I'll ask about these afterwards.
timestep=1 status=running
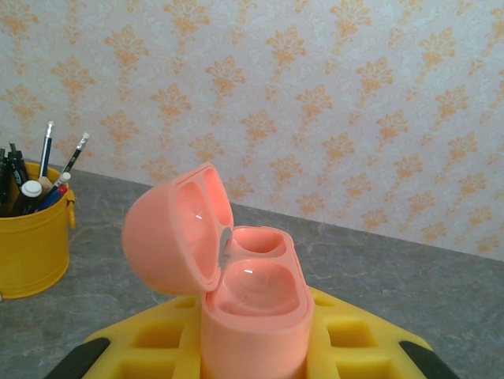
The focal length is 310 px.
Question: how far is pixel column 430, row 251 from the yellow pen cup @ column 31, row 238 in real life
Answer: 70 cm.

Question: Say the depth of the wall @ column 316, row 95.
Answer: 48 cm.

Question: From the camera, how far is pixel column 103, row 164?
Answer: 53 cm.

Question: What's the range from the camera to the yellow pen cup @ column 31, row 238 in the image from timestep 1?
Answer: 30 cm.

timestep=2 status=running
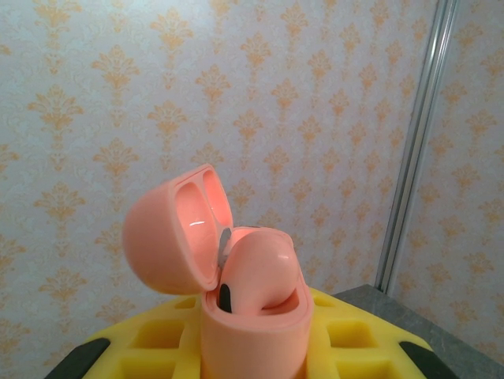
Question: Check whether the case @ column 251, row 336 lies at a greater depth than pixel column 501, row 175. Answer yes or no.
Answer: No.

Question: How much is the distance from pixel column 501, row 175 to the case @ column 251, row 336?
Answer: 80 cm.

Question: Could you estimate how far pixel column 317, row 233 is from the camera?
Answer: 71 cm.

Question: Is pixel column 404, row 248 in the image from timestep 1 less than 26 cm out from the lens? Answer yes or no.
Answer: No.

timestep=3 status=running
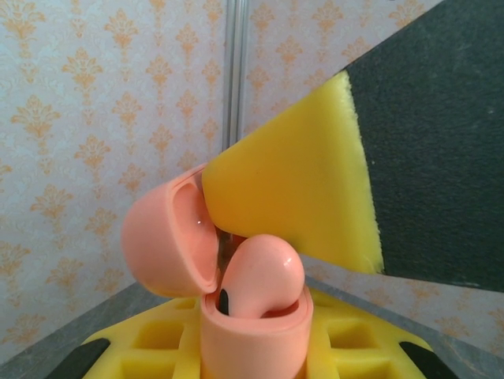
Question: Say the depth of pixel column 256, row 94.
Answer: 71 cm.

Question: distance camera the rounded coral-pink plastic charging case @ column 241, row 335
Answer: 5 cm.

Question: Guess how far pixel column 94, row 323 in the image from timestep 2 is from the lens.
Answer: 48 cm.

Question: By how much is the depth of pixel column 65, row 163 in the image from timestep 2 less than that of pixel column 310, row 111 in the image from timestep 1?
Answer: 9 cm.

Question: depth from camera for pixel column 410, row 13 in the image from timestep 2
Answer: 68 cm.

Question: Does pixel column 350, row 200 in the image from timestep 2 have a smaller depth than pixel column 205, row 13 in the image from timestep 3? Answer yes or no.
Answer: No.

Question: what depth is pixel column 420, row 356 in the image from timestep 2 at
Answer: 6 cm.

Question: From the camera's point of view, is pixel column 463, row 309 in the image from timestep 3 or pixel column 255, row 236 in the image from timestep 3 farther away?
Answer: Pixel column 463, row 309 in the image from timestep 3.

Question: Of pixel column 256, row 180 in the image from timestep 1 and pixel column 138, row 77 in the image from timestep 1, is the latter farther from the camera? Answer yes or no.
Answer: No.

